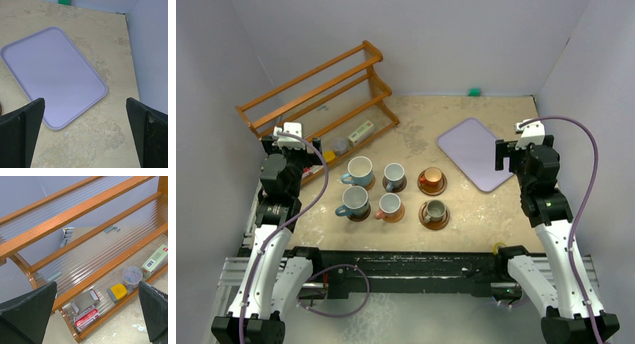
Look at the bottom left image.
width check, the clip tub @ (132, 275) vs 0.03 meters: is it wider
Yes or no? yes
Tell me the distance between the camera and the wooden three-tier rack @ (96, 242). 0.369 meters, roughly.
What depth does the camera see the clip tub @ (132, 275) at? Roughly 0.415 meters from the viewpoint.
